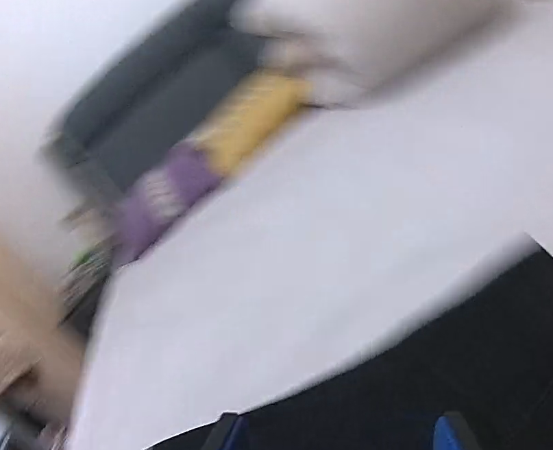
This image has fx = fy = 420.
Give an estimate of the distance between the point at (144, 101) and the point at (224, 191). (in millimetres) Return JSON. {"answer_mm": 1036}
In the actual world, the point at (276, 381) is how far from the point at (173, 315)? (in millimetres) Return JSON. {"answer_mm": 387}
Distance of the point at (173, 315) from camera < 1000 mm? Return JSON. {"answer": true}
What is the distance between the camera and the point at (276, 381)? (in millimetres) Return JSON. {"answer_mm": 436}
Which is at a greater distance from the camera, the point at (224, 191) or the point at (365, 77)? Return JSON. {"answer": "point at (224, 191)"}
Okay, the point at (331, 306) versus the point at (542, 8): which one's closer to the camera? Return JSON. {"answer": "point at (331, 306)"}
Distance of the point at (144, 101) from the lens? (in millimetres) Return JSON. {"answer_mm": 1965}
